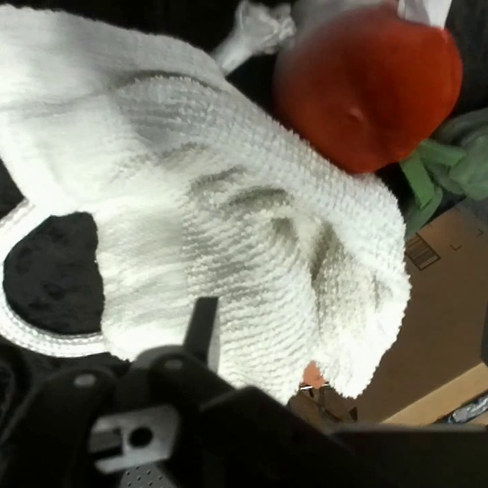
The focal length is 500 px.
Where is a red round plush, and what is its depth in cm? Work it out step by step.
Pixel: (366, 89)
Endpoints: (273, 86), (461, 86)
Size in pixels = 461 - 273 = 188 px
True size ~ 7.6 cm
Distance from the camera = focal length * true size / size in pixels = 500 * 7.6 / 188 = 20.2 cm
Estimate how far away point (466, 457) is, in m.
0.088
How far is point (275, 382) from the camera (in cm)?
26.5
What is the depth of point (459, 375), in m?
0.669
